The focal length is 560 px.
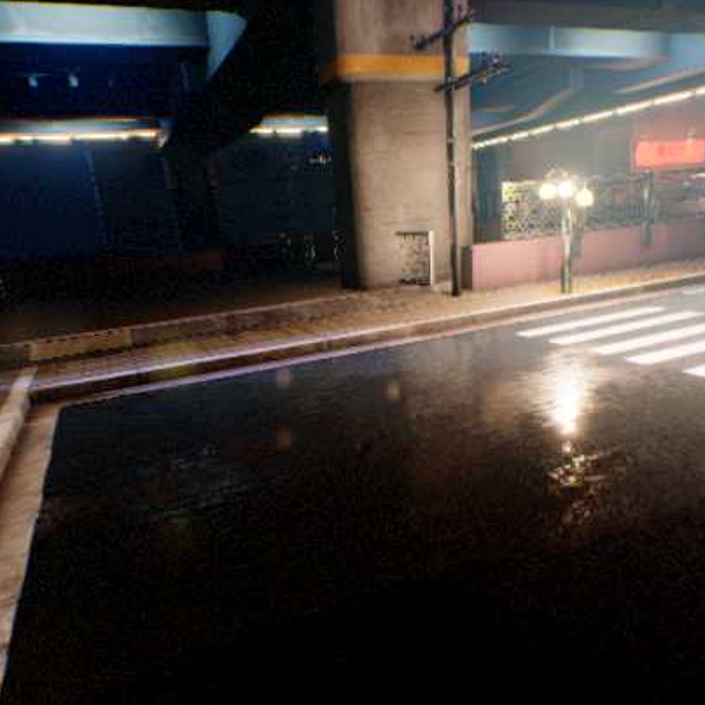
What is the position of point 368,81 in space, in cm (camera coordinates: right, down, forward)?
(34, -580, 1245)

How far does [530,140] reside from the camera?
46294 millimetres

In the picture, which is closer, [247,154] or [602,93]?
[602,93]

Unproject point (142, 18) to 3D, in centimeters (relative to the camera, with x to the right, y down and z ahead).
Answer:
(-685, -1083, 1889)

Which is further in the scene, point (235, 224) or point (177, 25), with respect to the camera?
point (235, 224)

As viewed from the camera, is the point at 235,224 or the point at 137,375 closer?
the point at 137,375

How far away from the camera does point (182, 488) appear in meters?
4.72

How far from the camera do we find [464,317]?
10.2 metres

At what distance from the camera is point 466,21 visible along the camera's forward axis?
10.3m

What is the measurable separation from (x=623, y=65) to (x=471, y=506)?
103ft

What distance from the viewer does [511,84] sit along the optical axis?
37.8m

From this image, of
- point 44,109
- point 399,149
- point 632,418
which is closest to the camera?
point 632,418

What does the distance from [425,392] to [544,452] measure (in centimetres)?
209

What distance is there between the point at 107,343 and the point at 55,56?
47.8ft

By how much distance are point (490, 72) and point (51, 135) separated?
30.8 meters

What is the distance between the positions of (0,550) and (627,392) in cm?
606

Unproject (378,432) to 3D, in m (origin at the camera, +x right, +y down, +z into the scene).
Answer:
(0.27, 0.83, 5.60)

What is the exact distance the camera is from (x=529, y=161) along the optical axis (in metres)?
46.8

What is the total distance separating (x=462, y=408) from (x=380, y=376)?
1.71 meters

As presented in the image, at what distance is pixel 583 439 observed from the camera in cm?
503

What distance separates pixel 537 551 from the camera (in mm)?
3445

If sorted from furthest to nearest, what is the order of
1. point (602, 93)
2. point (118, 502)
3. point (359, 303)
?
point (602, 93) > point (359, 303) > point (118, 502)

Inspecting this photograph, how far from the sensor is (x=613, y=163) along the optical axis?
3951 cm
